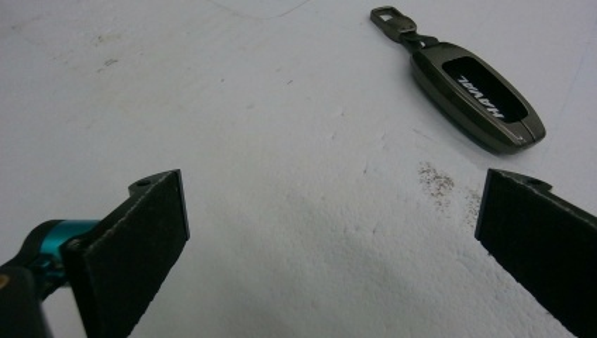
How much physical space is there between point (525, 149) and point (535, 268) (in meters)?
0.11

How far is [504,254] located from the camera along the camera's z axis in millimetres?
83

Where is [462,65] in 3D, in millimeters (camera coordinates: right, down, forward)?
(100, -63, 185)

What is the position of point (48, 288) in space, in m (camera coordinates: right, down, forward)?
(-0.050, 0.024, 0.060)

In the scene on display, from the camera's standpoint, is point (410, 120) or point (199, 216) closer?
point (199, 216)

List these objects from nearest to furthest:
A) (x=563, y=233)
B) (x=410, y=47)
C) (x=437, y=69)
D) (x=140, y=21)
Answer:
(x=563, y=233), (x=437, y=69), (x=410, y=47), (x=140, y=21)

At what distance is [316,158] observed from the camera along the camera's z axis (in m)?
0.17

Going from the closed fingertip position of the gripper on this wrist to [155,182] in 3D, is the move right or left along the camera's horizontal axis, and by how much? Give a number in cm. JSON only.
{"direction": "left", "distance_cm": 4.6}

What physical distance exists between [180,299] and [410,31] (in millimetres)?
220

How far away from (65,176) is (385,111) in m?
0.18

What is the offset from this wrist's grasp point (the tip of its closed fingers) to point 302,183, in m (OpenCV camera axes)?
(-0.007, -0.001, 0.044)

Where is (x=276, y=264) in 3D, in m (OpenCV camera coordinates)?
(-0.009, 0.042, 0.135)

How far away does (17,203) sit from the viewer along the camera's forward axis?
151 millimetres

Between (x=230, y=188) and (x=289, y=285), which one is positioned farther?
(x=230, y=188)

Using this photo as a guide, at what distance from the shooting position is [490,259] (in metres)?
0.13

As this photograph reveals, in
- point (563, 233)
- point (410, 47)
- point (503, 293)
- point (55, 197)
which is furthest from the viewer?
point (410, 47)

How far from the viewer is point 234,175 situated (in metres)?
0.16

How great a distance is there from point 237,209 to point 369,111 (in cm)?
9.7

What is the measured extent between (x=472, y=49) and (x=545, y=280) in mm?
198

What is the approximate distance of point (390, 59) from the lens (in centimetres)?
21.2

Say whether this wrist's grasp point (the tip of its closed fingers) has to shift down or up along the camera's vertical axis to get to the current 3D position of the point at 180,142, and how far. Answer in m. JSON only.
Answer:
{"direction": "up", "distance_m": 0.023}

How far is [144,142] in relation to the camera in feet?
0.56

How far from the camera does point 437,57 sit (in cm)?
18.6

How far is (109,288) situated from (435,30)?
10.24 inches

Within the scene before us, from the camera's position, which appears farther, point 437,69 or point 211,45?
point 211,45

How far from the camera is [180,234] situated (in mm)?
89

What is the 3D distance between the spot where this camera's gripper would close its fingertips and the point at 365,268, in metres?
0.05
